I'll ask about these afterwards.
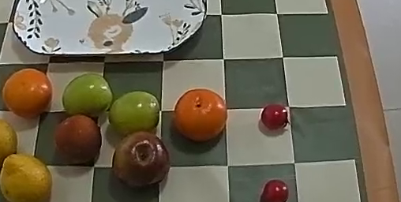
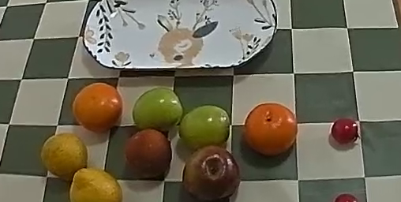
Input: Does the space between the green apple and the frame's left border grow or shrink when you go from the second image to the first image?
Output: Shrink.
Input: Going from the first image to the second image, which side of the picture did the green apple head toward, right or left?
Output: Right.
